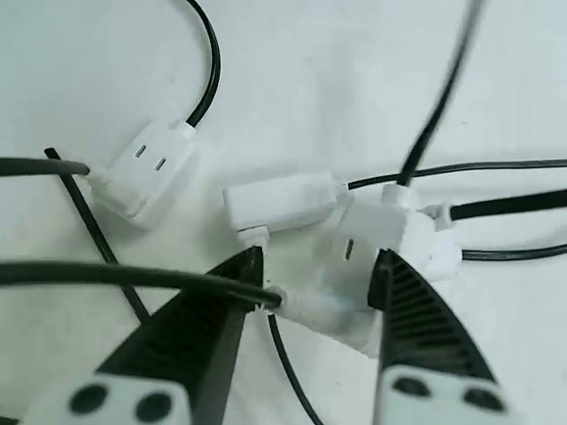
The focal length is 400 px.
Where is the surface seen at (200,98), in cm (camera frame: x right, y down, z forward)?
(-4.3, -6.0, 22.3)

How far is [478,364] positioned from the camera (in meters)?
0.081

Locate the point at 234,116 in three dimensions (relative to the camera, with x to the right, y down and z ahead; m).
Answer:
(-0.024, -0.049, 0.219)

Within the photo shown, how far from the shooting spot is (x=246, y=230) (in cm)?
17.2

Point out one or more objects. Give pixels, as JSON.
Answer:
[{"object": "white outlet socket", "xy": [372, 253]}]

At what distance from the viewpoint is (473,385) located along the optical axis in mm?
75

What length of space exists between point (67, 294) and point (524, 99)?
0.844 ft

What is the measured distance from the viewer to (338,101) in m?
0.218

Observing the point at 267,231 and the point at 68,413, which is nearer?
the point at 68,413

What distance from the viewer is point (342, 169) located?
21.1cm

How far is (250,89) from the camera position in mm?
222

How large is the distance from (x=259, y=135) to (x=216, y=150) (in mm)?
24

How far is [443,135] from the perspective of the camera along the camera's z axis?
0.693 feet

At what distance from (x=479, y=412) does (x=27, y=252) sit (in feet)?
0.719

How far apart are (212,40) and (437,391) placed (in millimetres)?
211

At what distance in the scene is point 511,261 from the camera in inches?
7.69

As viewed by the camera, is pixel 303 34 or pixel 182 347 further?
pixel 303 34

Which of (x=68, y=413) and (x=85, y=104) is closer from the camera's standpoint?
(x=68, y=413)
